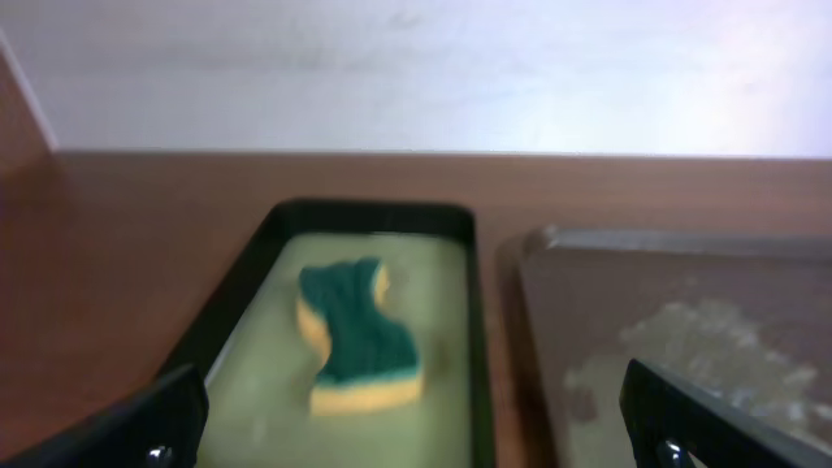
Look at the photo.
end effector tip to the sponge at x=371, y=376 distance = 157 millimetres.
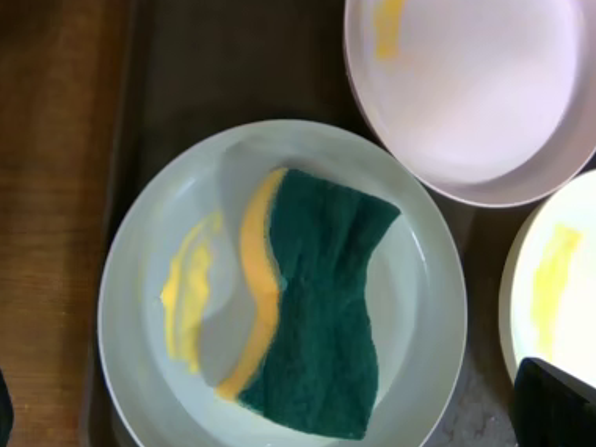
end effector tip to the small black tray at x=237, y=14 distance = 231 millimetres.
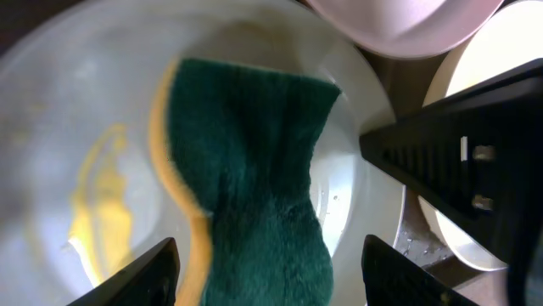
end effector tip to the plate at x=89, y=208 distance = 77 millimetres.
